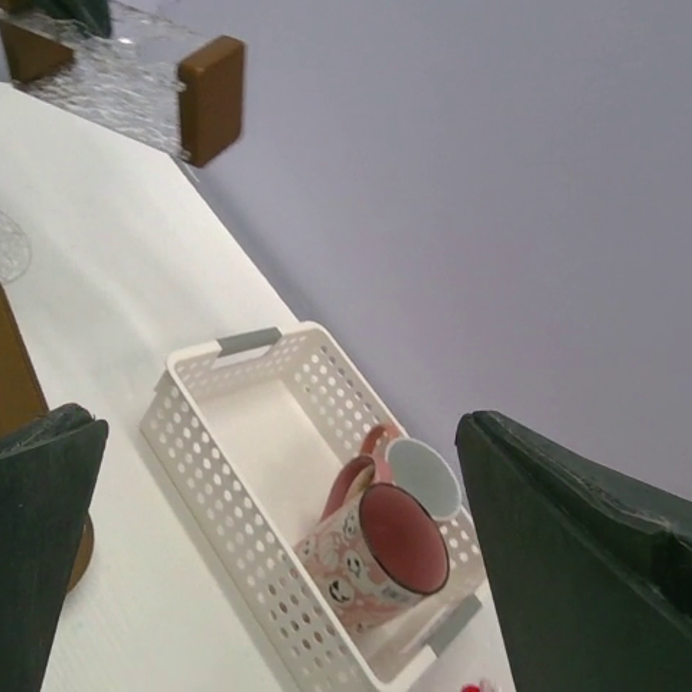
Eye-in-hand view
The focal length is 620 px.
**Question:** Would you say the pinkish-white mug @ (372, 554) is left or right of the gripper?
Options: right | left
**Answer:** right

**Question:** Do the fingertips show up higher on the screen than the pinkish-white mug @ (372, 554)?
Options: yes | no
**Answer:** yes

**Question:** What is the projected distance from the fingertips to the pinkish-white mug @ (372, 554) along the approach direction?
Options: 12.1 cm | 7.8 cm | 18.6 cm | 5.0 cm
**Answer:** 7.8 cm

